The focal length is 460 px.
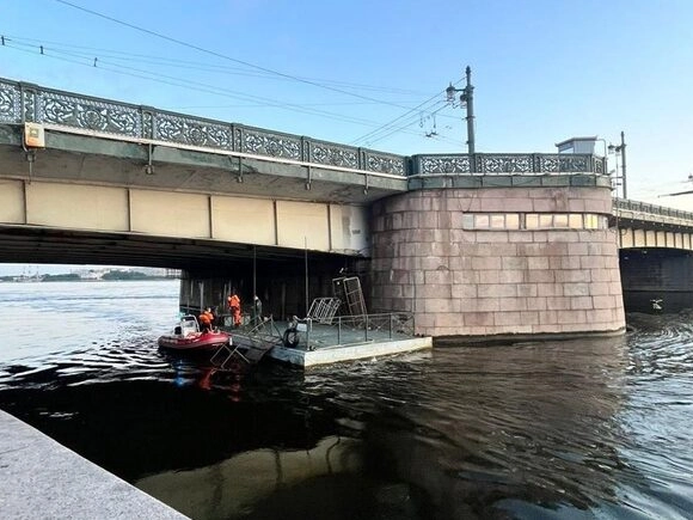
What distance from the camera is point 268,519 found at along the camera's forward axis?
5608 millimetres

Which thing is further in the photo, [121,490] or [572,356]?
[572,356]

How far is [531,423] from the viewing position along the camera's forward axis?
9.23m

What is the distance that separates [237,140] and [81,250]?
13.8 m

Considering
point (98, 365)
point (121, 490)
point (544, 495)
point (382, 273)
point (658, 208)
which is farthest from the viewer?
point (658, 208)

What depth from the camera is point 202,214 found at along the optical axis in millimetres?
17415

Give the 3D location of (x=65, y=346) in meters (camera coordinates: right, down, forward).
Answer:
(-14.83, 4.53, 23.64)

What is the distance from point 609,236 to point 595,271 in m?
2.10

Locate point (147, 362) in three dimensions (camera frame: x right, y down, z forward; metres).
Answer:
(-7.92, 4.09, 17.94)

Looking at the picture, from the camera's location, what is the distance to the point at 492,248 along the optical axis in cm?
2031

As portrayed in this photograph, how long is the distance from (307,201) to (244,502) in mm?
15544

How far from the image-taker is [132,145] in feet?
43.5

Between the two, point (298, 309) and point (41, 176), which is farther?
point (298, 309)

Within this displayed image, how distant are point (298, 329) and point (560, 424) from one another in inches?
381

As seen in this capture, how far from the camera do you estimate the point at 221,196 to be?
1799 centimetres

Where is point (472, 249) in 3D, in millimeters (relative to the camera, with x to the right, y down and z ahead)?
(5520, -473, 20177)

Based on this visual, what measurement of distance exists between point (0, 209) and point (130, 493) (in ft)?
43.7

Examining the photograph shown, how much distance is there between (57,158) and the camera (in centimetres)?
1278

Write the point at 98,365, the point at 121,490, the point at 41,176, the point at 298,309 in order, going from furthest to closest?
the point at 298,309 > the point at 98,365 > the point at 41,176 > the point at 121,490

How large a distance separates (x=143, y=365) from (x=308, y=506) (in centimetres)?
1357

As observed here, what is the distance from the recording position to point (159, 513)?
3.17 m

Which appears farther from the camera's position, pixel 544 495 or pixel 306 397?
pixel 306 397

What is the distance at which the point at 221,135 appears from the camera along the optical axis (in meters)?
15.3
